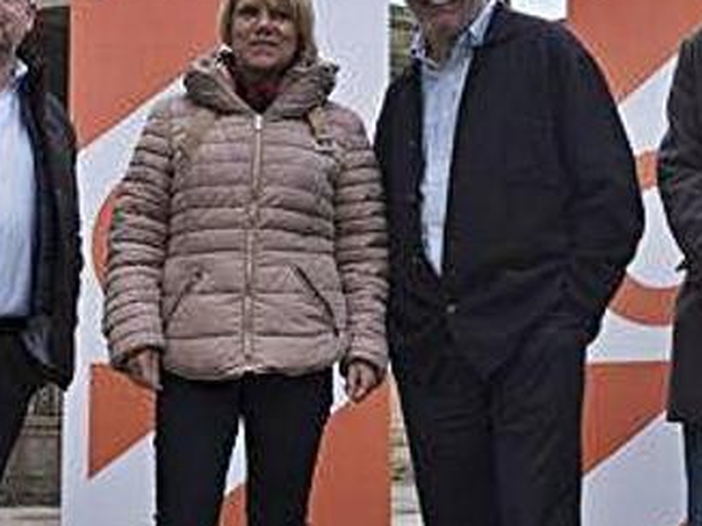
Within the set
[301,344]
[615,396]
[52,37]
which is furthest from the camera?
[52,37]

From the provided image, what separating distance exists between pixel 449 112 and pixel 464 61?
0.14m

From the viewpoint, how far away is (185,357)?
505 cm

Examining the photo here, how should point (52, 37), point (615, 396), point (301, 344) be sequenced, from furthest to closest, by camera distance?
point (52, 37)
point (615, 396)
point (301, 344)

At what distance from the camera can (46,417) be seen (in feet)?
66.2

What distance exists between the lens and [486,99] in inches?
205

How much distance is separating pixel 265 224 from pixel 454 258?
0.47m

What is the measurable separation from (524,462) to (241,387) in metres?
0.71

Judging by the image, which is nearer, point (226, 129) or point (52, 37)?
point (226, 129)

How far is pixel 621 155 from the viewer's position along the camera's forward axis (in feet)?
16.9

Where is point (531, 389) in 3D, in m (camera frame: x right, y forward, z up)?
(0.43, 5.00, -0.30)

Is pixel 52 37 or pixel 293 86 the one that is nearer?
pixel 293 86

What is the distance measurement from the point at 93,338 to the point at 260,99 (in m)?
1.36

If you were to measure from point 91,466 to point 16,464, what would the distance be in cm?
1374

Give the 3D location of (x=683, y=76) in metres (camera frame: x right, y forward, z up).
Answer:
(0.81, 5.12, 0.45)

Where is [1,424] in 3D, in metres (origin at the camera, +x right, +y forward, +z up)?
(-0.86, 5.22, -0.40)

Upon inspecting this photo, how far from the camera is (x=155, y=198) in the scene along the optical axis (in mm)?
5189

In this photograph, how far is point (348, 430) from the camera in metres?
6.44

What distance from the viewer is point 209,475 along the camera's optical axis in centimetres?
510

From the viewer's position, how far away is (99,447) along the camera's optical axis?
6344 mm

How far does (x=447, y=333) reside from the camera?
5.12 m

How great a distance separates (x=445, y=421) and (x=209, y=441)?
0.57 meters
